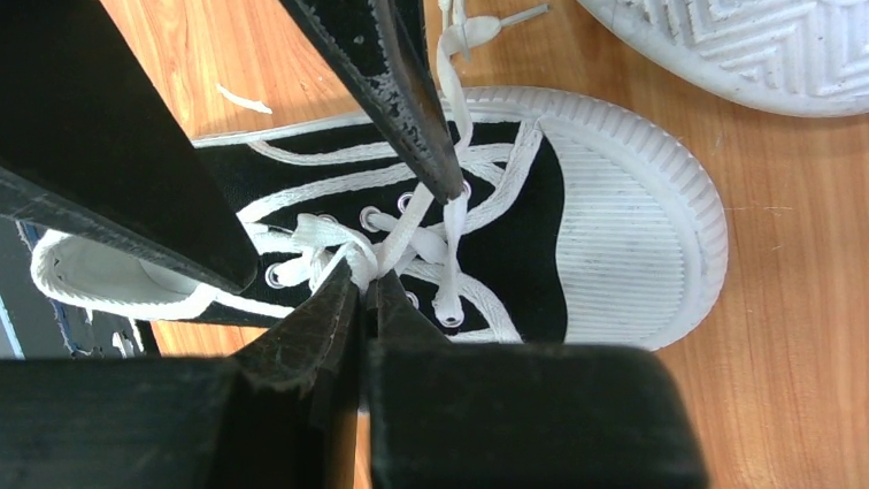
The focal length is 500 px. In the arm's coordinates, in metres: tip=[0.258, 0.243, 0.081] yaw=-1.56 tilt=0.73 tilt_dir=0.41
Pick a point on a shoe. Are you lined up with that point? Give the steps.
Shoe: at (548, 247)
Spot straight below the gripper: (428, 219)
Error right in the picture: about 0.051 m
Error up in the picture: about 0.003 m
Picture right, in the arm's axes = (cos(yaw), sin(yaw)) = (cos(-1.56), sin(-1.56)) = (0.011, -1.000)
Picture up, in the arm's axes = (-sin(yaw), cos(yaw)) = (1.000, 0.011)
Move = error right * picture right + error up * picture up = 0.051 * (0.011, -1.000) + 0.003 * (1.000, 0.011) = (0.004, -0.051) m
Goal = tip + move = (0.258, 0.243) + (0.004, -0.051) = (0.262, 0.192) m
Length of the move = sqrt(0.004^2 + (-0.051)^2) = 0.051 m
Lined up (within 0.02 m)? 0.051 >= 0.02, so no
